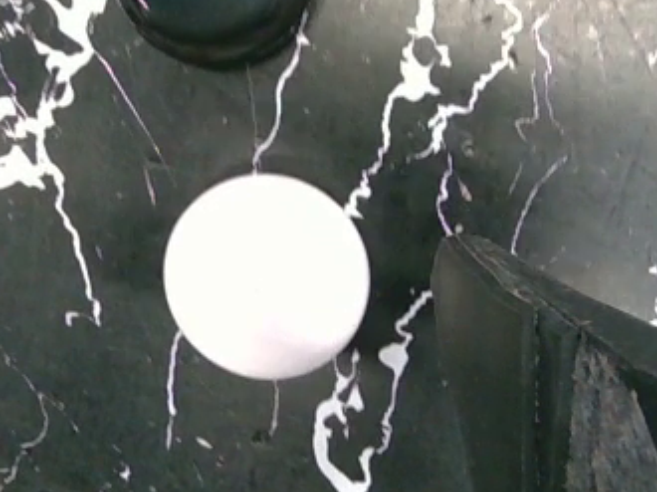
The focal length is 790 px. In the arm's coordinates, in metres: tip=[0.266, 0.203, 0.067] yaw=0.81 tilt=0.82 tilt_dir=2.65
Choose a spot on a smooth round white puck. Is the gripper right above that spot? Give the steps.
Smooth round white puck: pixel (267, 267)
Going straight down, the gripper lands at: (252, 217)
Error right in the picture ~ 0.003 m
Error up in the picture ~ -0.012 m
Picture right, in the arm's axes = (cos(yaw), sin(yaw)) = (cos(0.81), sin(0.81)) = (0.689, 0.724)
Picture up, in the arm's axes = (-sin(yaw), cos(yaw)) = (-0.724, 0.689)
Move = error right * picture right + error up * picture up = 0.003 * (0.689, 0.724) + (-0.012) * (-0.724, 0.689) = (0.011, -0.006) m
New position = tip + move = (0.266, 0.203) + (0.011, -0.006) = (0.277, 0.197) m
Length of the move = sqrt(0.011**2 + (-0.006)**2) = 0.013 m
Lined up (within 0.02 m)? 0.013 < 0.02, so yes
